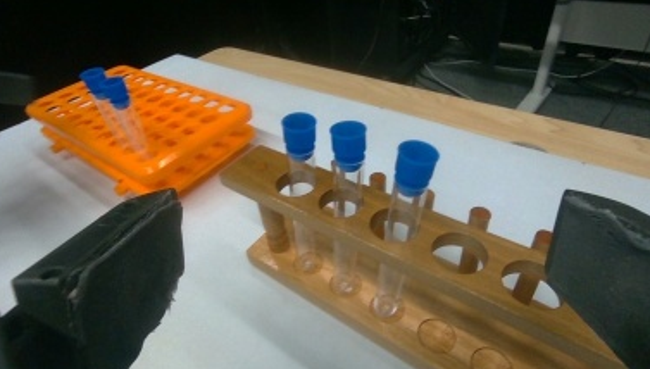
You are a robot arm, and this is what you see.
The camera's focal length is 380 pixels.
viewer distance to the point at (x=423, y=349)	19.9 cm
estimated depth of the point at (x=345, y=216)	17.9 cm
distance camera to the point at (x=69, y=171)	38.9 cm
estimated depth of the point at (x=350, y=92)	50.3 cm
